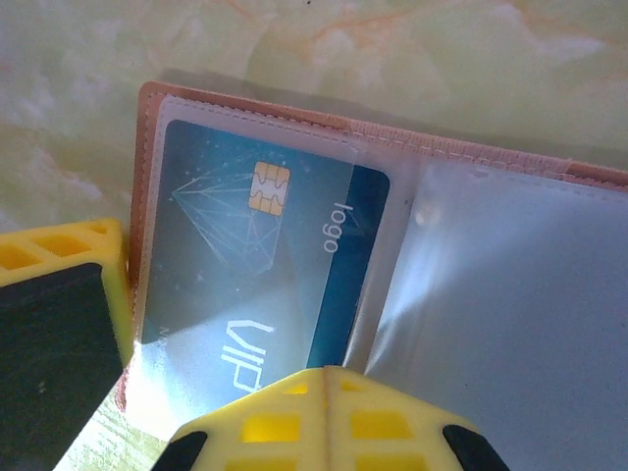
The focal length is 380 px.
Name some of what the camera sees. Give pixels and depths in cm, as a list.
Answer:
- blue credit card (256, 255): 9.3 cm
- card holder (144, 167): 10.8 cm

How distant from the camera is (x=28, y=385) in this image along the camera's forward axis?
0.075 meters

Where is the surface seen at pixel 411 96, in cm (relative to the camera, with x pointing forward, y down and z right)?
(8.4, -3.1, 2.1)

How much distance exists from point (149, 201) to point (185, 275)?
0.074 feet

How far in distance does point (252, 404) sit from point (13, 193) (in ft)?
0.416

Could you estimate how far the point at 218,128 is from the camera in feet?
0.300

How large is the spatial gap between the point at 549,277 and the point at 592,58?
0.042 meters

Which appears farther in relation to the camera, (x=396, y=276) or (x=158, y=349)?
(x=158, y=349)

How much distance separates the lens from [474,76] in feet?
0.258

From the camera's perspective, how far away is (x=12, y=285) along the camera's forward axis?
0.070 m

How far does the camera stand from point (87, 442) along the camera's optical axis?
140 mm

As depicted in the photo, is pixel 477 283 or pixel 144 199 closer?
pixel 477 283

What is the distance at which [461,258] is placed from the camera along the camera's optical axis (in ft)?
0.255

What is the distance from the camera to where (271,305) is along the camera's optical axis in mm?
94

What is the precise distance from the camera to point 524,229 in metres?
0.073

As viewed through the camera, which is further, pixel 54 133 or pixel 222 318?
pixel 54 133

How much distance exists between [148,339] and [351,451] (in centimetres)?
7.5

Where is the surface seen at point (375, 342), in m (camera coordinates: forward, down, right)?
(0.087, 0.024, 0.013)
